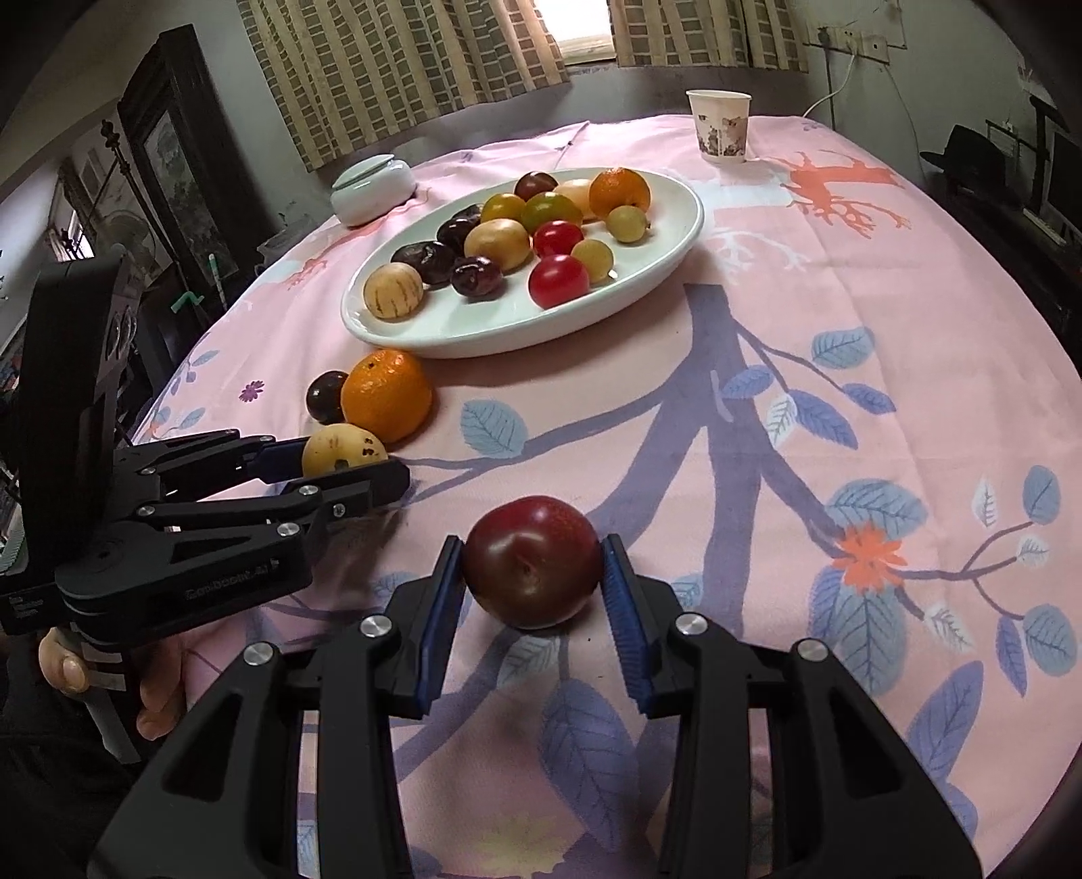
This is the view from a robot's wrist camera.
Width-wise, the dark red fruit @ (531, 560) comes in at 3.9 cm.
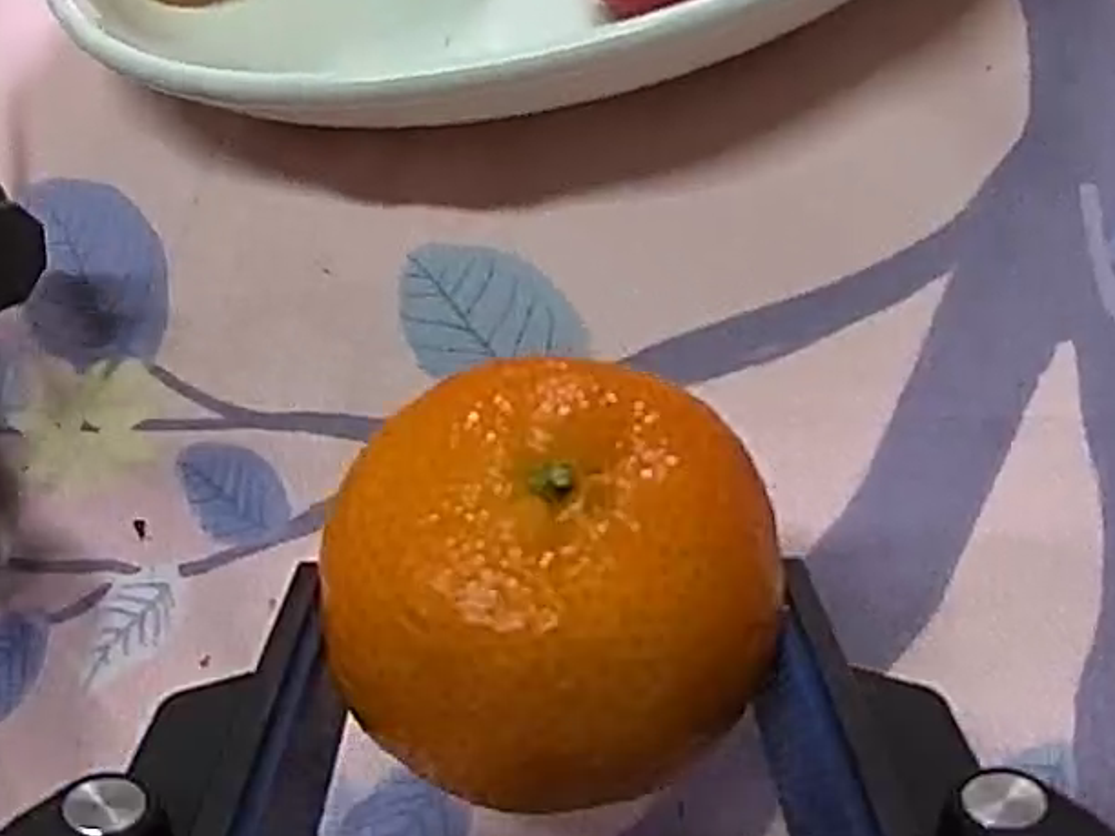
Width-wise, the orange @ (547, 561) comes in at 4.3 cm.
